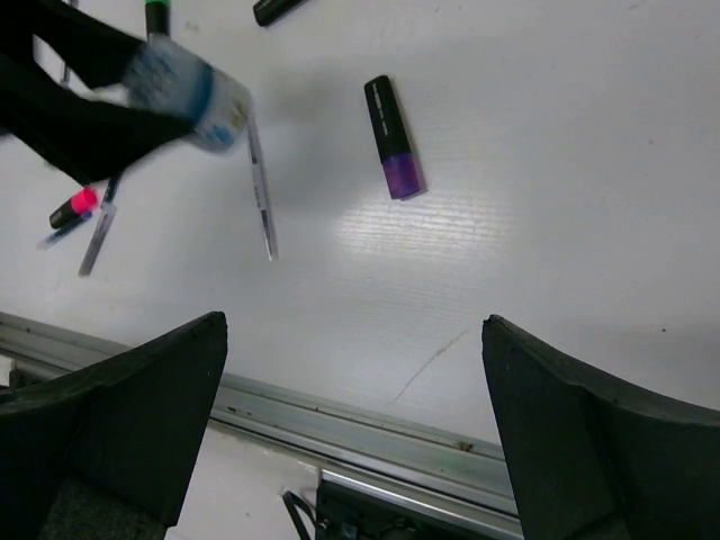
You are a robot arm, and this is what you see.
[request] The purple-capped highlighter at <390, 137> width (inches)?
[reply] 1.0 inches
[request] how far is the thin pen at <260, 186> from the purple-capped highlighter at <390, 137> in real life
Options: 10.7 inches | 3.5 inches | 6.2 inches | 18.7 inches
[reply] 6.2 inches
[request] What's the depth to the thin pen?
Options: 36.4 inches | 12.4 inches | 17.7 inches | 25.4 inches
[reply] 17.7 inches
[request] Tell me: the purple-capped highlighter at <390, 137> or the pink-capped highlighter at <70, 208>, which is nearer the camera?
Options: the purple-capped highlighter | the pink-capped highlighter
[reply] the purple-capped highlighter
[request] Range to the metal rail?
Options: 34.6 inches | 7.2 inches | 15.8 inches
[reply] 15.8 inches
[request] Quick question, how long is the purple-capped highlighter at <390, 137>?
Options: 2.9 inches | 2.0 inches | 4.1 inches
[reply] 4.1 inches
